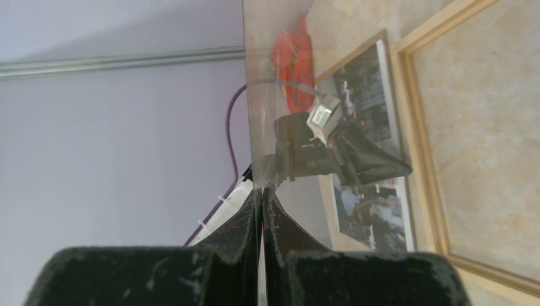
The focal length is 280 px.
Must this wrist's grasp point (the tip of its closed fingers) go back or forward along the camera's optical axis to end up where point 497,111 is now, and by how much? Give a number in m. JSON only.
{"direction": "forward", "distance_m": 0.149}

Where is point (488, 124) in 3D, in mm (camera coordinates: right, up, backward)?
(249, 35, -311)

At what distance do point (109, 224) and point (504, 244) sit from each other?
0.865m

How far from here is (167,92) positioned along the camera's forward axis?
856mm

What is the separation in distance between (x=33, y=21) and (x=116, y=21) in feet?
0.601

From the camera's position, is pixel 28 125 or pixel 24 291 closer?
pixel 24 291

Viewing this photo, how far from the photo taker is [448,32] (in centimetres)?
34.0

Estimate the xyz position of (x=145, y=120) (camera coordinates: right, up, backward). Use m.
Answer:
(-0.378, 0.103, -0.832)

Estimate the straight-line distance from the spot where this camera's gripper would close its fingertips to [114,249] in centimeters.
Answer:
11.7

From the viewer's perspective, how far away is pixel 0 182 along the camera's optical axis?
0.744 meters

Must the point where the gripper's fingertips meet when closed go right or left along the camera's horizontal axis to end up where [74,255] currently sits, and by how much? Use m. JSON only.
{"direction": "left", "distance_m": 0.019}

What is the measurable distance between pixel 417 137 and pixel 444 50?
12.7 cm

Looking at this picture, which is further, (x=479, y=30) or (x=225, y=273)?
(x=479, y=30)

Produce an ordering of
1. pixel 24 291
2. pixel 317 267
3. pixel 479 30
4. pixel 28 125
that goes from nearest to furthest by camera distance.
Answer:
pixel 317 267 < pixel 479 30 < pixel 24 291 < pixel 28 125

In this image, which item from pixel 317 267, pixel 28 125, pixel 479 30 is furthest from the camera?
pixel 28 125

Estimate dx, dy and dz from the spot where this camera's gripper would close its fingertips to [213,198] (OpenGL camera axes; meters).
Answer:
(-0.169, -0.111, -0.684)

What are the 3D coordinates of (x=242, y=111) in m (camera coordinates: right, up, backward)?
(-0.088, 0.139, -0.890)

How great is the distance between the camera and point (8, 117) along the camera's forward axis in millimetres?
767

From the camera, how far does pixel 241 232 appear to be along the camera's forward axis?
0.282 feet

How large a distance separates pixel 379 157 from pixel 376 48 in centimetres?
19.2

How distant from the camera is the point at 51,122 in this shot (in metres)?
0.785

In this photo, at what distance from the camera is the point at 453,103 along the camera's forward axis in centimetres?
34.9

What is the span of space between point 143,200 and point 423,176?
0.720 meters

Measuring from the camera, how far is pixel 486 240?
33.5 cm

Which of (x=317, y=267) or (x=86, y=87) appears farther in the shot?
(x=86, y=87)

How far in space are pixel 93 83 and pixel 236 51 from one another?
44.5 centimetres

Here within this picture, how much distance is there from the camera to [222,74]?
0.897 metres
